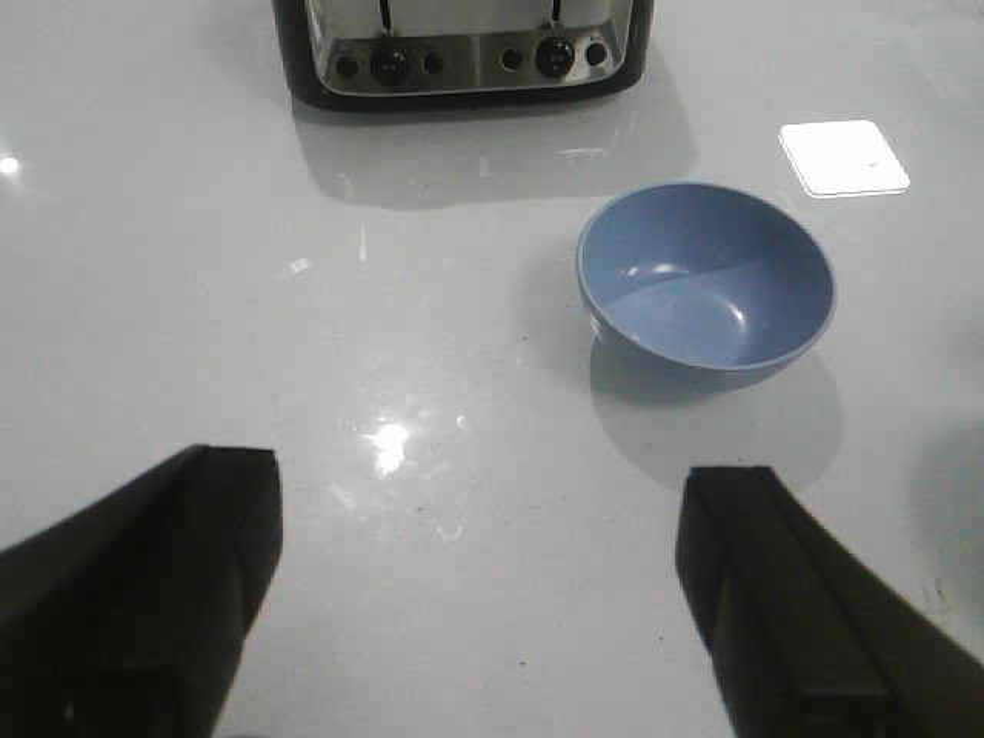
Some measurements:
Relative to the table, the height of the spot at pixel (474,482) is 0 mm.
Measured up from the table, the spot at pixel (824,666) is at 274 mm.
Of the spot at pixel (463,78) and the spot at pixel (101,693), the spot at pixel (101,693) is higher.
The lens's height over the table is 349 mm.
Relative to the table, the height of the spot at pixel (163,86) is 0 mm.
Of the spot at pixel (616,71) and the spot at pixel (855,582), the spot at pixel (616,71) is lower.
